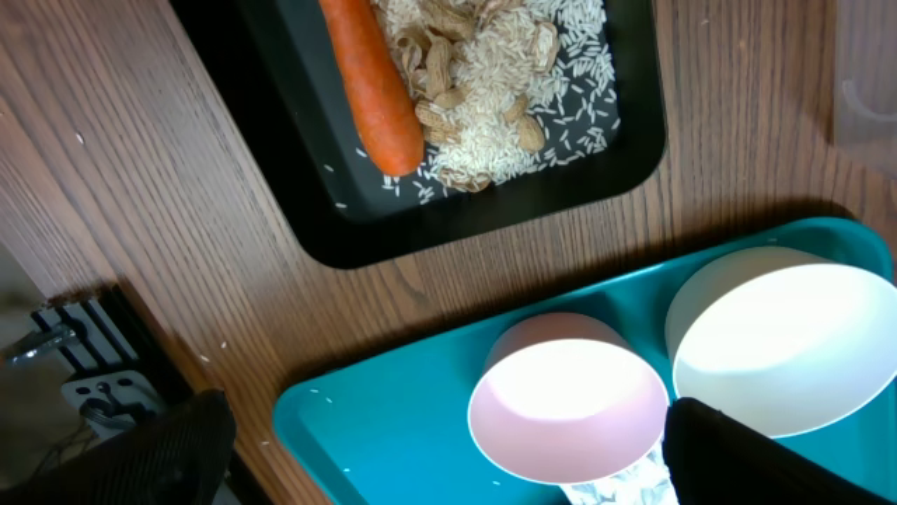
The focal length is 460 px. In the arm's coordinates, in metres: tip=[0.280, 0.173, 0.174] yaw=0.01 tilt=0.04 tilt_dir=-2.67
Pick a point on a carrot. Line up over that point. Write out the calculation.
Carrot: at (381, 105)
Going straight down, the gripper lands at: (459, 170)
Gap right in the image ~ -0.038 m
Gap up in the image ~ 0.036 m
Image right, in the arm's axes = (cos(yaw), sin(yaw)) = (cos(0.01), sin(0.01)) = (1.000, 0.010)
Image up, in the arm's axes = (-sin(yaw), cos(yaw)) = (-0.010, 1.000)
Move = gap right * image right + gap up * image up = -0.038 * (1.000, 0.010) + 0.036 * (-0.010, 1.000) = (-0.038, 0.036) m
Goal = tip + move = (0.280, 0.173) + (-0.038, 0.036) = (0.242, 0.209) m
Distance to move = sqrt((-0.038)**2 + 0.036**2) = 0.052 m
Lined up before the move (within 0.02 m)? 0.052 >= 0.02, so no
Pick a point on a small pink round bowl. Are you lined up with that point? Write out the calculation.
Small pink round bowl: at (568, 406)
Going straight down, the gripper lands at: (459, 170)
Gap right in the image ~ 0.081 m
Gap up in the image ~ -0.170 m
Image right, in the arm's axes = (cos(yaw), sin(yaw)) = (cos(0.01), sin(0.01)) = (1.000, 0.010)
Image up, in the arm's axes = (-sin(yaw), cos(yaw)) = (-0.010, 1.000)
Move = gap right * image right + gap up * image up = 0.081 * (1.000, 0.010) + (-0.170) * (-0.010, 1.000) = (0.083, -0.169) m
Goal = tip + move = (0.280, 0.173) + (0.083, -0.169) = (0.363, 0.004) m
Distance to move = sqrt(0.083**2 + (-0.169)**2) = 0.188 m
Lined up (within 0.02 m)? 0.188 >= 0.02, so no
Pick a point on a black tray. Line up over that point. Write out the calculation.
Black tray: at (259, 37)
Going straight down, the gripper lands at: (459, 170)
Gap right in the image ~ -0.102 m
Gap up in the image ~ 0.065 m
Image right, in the arm's axes = (cos(yaw), sin(yaw)) = (cos(0.01), sin(0.01)) = (1.000, 0.010)
Image up, in the arm's axes = (-sin(yaw), cos(yaw)) = (-0.010, 1.000)
Move = gap right * image right + gap up * image up = -0.102 * (1.000, 0.010) + 0.065 * (-0.010, 1.000) = (-0.103, 0.064) m
Goal = tip + move = (0.280, 0.173) + (-0.103, 0.064) = (0.177, 0.237) m
Distance to move = sqrt((-0.103)**2 + 0.064**2) = 0.121 m
Lined up before the move (within 0.02 m)? 0.121 >= 0.02, so no
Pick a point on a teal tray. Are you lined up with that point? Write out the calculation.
Teal tray: at (369, 420)
Going straight down, the gripper lands at: (459, 170)
Gap right in the image ~ -0.065 m
Gap up in the image ~ -0.200 m
Image right, in the arm's axes = (cos(yaw), sin(yaw)) = (cos(0.01), sin(0.01)) = (1.000, 0.010)
Image up, in the arm's axes = (-sin(yaw), cos(yaw)) = (-0.010, 1.000)
Move = gap right * image right + gap up * image up = -0.065 * (1.000, 0.010) + (-0.200) * (-0.010, 1.000) = (-0.063, -0.201) m
Goal = tip + move = (0.280, 0.173) + (-0.063, -0.201) = (0.217, -0.028) m
Distance to move = sqrt((-0.063)**2 + (-0.201)**2) = 0.211 m
Lined up (within 0.02 m)? 0.211 >= 0.02, so no
